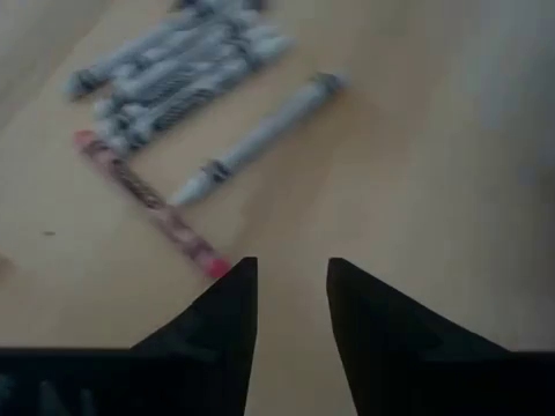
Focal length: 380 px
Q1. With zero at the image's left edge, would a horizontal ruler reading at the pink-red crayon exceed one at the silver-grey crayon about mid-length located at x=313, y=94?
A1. no

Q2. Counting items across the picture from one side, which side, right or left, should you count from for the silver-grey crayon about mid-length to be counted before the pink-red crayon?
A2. right

